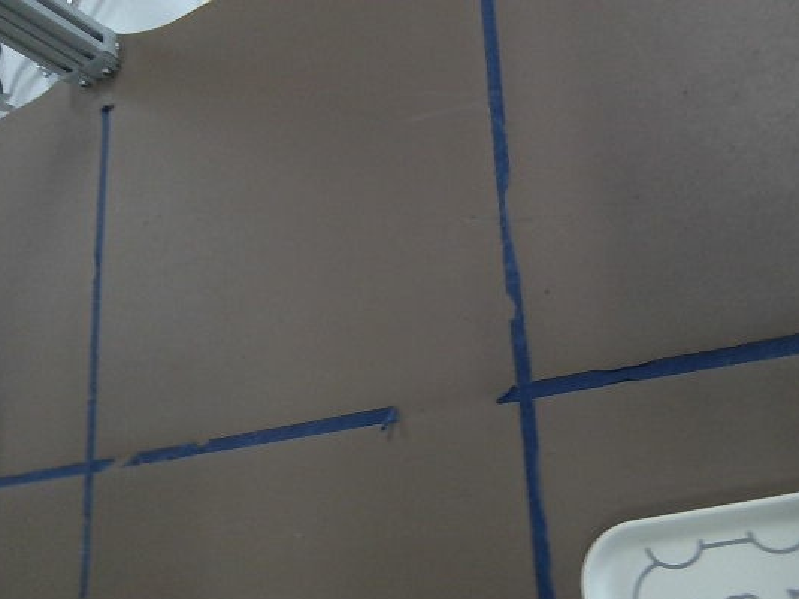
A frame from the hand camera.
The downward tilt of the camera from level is 53 deg.
